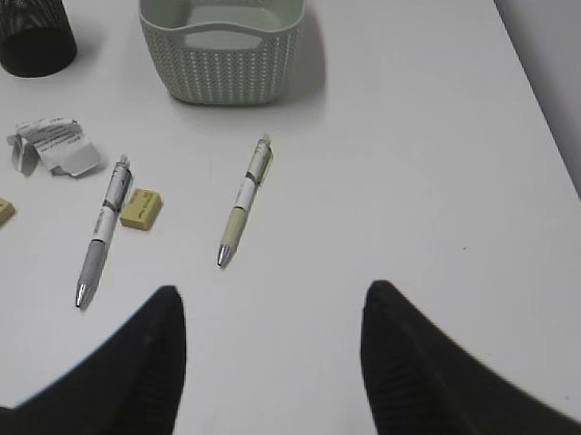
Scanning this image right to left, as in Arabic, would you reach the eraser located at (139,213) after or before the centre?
After
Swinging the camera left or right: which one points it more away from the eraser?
Right
